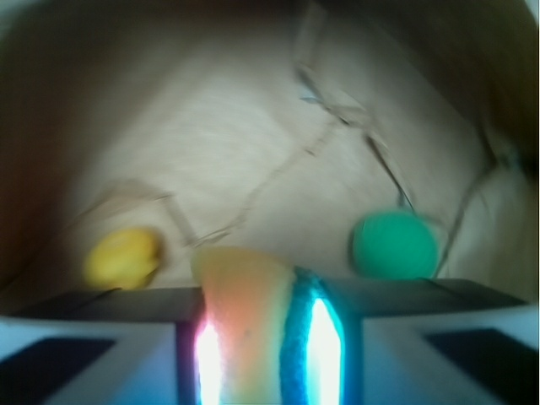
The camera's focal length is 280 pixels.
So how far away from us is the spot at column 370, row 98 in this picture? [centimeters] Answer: 15.8 cm
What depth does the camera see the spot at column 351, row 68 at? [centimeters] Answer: 15.8 cm
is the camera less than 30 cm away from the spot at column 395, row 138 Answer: yes
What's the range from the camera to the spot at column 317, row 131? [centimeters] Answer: 15.8 cm
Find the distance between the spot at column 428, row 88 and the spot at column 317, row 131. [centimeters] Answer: 7.3 cm
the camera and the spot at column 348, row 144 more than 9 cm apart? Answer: yes
